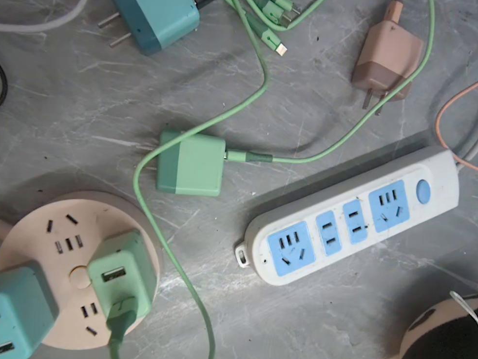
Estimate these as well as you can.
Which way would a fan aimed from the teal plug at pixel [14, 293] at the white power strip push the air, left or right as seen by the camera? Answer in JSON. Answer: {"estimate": "right"}
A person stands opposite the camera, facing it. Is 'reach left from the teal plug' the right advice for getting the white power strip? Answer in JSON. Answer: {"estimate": "yes"}
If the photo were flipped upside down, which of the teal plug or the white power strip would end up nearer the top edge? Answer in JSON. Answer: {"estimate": "the teal plug"}
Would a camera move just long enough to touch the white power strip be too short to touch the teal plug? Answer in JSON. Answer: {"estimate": "no"}
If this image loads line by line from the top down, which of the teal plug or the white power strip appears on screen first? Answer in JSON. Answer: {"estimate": "the white power strip"}
